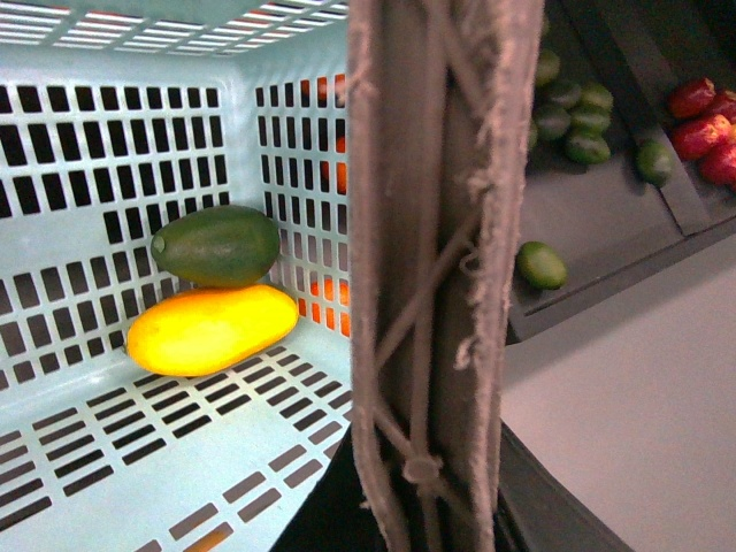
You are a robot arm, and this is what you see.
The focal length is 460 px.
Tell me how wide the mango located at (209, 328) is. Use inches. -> approximately 2.2 in
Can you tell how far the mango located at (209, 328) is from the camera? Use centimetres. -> approximately 29.4 cm
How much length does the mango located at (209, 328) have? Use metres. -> approximately 0.112 m
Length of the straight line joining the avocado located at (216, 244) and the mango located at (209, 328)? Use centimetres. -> approximately 5.4 cm
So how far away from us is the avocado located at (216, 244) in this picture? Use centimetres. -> approximately 29.4 cm
